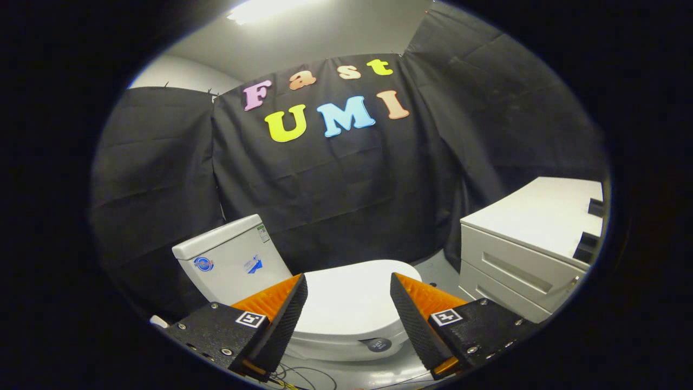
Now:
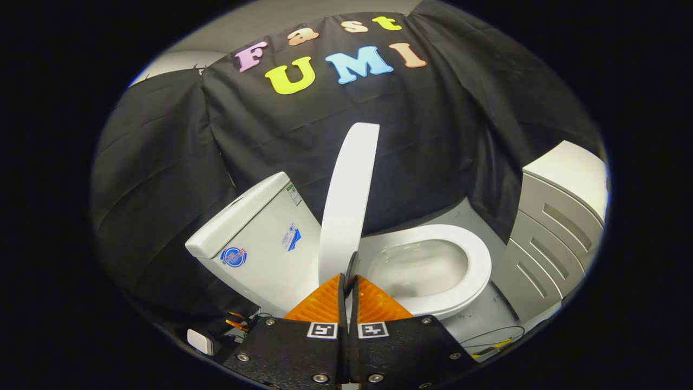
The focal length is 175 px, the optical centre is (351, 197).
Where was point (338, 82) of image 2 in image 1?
[324, 135]
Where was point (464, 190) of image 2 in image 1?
[440, 242]
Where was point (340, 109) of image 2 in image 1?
[323, 163]
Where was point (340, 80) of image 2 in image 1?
[326, 133]
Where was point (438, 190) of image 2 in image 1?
[412, 242]
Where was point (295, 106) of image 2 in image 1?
[285, 155]
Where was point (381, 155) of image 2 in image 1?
[356, 207]
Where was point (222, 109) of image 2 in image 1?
[225, 145]
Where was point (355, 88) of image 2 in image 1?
[339, 142]
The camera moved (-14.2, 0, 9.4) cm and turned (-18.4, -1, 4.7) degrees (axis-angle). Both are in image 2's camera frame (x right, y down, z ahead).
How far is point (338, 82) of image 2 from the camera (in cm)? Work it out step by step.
Match in image 1: (324, 135)
Lens distortion: too large to triangulate
Depth ≈ 84.8 cm
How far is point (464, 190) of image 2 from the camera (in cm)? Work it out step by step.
Match in image 1: (440, 242)
Lens distortion: too large to triangulate
Depth ≈ 115.2 cm
